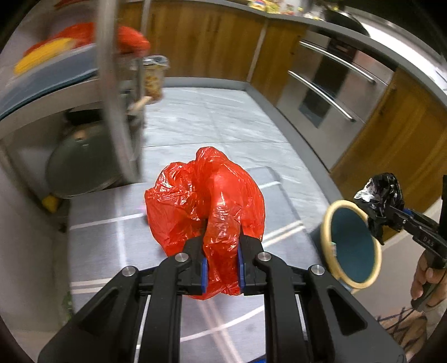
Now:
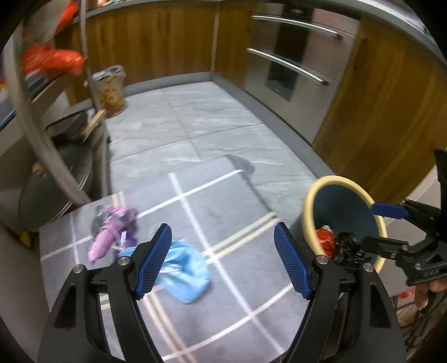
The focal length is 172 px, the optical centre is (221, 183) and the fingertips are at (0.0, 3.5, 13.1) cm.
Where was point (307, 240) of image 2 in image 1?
[323, 247]
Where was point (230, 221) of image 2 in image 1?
[270, 221]
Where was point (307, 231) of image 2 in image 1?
[324, 241]
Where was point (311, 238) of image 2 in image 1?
[327, 245]
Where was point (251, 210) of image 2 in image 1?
[285, 215]
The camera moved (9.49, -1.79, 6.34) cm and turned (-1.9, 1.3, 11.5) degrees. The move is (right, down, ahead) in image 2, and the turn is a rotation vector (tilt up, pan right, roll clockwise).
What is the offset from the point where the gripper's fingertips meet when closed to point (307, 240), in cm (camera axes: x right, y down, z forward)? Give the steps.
In image 1: (323, 247)
Lens distortion: too large to triangulate
Depth by eye: about 26.2 cm
Right of the camera: about 15.0 cm
Down from the camera: about 10.1 cm
From the fingertips = (right, down, depth) - fingertips = (15.0, 10.1, 26.2) - (0.0, 3.5, 13.1) = (15.0, 6.6, 13.1) cm
Is that point where the fingertips would close? no
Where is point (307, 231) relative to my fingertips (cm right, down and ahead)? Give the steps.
In image 1: (324, 241)
Lens distortion: too large to triangulate
Depth by eye: about 26.5 cm
Right of the camera: about 15.0 cm
Down from the camera: about 8.4 cm
From the fingertips = (right, down, depth) - fingertips = (15.0, 8.4, 26.5) - (0.0, 3.5, 13.1) = (15.0, 4.9, 13.4) cm
Is that point where the fingertips would close? no
